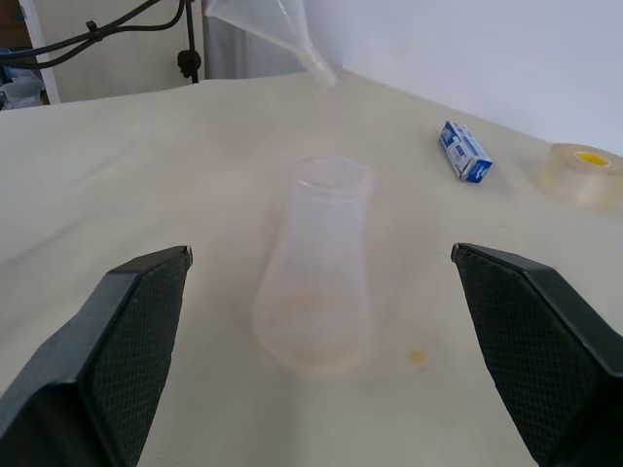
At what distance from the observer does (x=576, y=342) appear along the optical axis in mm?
60

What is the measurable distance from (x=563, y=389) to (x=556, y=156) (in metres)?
0.555

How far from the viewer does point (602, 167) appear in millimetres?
479

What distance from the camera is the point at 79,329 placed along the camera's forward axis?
6.2 cm

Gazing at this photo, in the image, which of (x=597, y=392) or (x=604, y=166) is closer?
(x=597, y=392)

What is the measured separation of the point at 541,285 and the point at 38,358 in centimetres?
8.5

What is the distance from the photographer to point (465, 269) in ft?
0.317

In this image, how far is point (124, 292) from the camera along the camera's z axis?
2.70 inches

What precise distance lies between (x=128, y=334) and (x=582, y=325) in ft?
0.248

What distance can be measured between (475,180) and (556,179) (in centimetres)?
11.0

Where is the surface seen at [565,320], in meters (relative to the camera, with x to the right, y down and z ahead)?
(0.043, 0.014, 0.063)

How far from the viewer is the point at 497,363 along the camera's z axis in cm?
8.1

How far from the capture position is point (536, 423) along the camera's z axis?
6.9 centimetres

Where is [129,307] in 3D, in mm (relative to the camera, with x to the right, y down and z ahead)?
(-31, 13, 67)

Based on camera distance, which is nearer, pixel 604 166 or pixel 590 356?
pixel 590 356

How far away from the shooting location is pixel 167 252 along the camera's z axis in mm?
95

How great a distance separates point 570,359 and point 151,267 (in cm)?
7.7

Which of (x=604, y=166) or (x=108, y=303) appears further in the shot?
(x=604, y=166)

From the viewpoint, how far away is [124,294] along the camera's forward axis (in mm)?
68

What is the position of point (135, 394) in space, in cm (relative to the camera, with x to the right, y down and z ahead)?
(-3.0, 2.9, 6.8)
